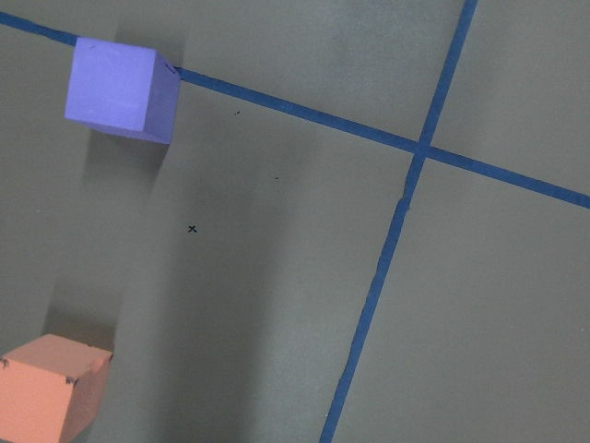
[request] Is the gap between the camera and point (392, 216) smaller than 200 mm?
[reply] No
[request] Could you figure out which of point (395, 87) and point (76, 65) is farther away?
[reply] Point (395, 87)
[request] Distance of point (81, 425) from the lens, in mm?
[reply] 342 mm
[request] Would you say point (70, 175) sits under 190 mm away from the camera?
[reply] No
